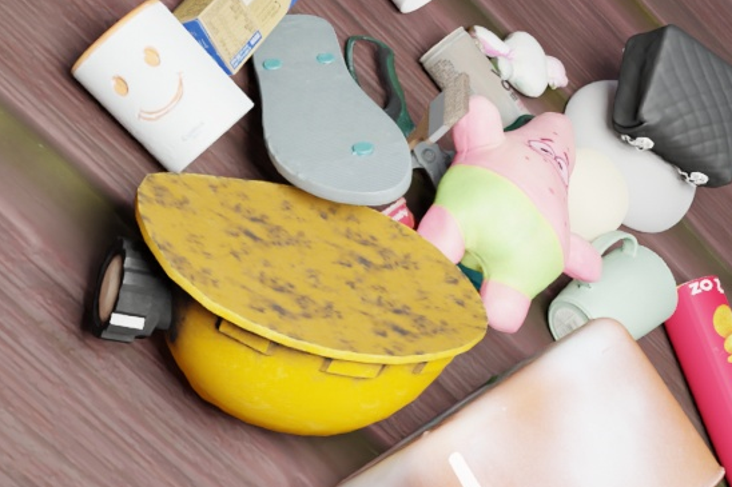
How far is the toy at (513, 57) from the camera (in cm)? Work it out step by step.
Opposite edges: (480, 26), (551, 89)
Real size parallel to the image plane ≈ 9.7 cm
Size in the image = √((551 − 480)² + (89 − 26)²) = 95 px
Focal length ≈ 1230 px
Depth = focal length × real size / size in the image = 1230 × 9.7 / 95 = 125.6 cm
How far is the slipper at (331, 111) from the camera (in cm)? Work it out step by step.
Opposite edges: (275, 27), (394, 202)
Real size parallel to the image plane ≈ 16.7 cm
Size in the image = √((394 − 275)² + (202 − 27)²) = 212 px
Depth = focal length × real size / size in the image = 1230 × 16.7 / 212 = 96.9 cm
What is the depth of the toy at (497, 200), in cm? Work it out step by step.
Opposite edges: (490, 101), (491, 327)
Real size parallel to the image plane ≈ 18.8 cm
Size in the image = √((491 − 490)² + (327 − 101)²) = 226 px
Depth = focal length × real size / size in the image = 1230 × 18.8 / 226 = 102.3 cm
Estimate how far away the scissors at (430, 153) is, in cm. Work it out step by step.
Opposite edges: (348, 38), (443, 171)
Real size parallel to the image plane ≈ 14.8 cm
Size in the image = √((443 − 348)² + (171 − 38)²) = 163 px
Depth = focal length × real size / size in the image = 1230 × 14.8 / 163 = 111.7 cm
